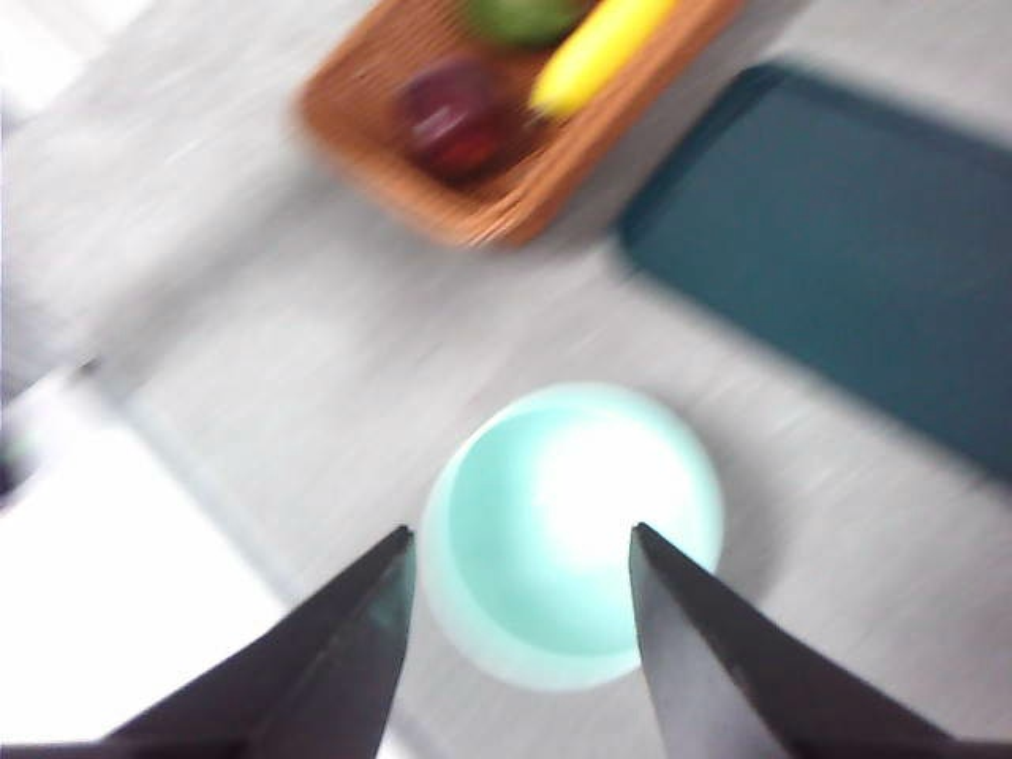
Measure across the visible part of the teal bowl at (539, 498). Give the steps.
Actual size ≈ 15.4 cm
Edge pixels: (469, 657), (665, 408)
Apparent size = √((665 − 469)² + (657 − 408)²) = 317 px
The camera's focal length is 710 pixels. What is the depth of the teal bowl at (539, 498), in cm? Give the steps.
Depth = focal length × actual size ÷ apparent size = 710 × 15.4 ÷ 317 = 34.5 cm
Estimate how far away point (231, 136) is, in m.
0.545
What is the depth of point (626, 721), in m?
0.310
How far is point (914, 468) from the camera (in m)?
0.314
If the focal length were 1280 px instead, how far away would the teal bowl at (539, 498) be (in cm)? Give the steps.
Depth = focal length × actual size ÷ apparent size = 1280 × 15.4 ÷ 317 = 62.2 cm
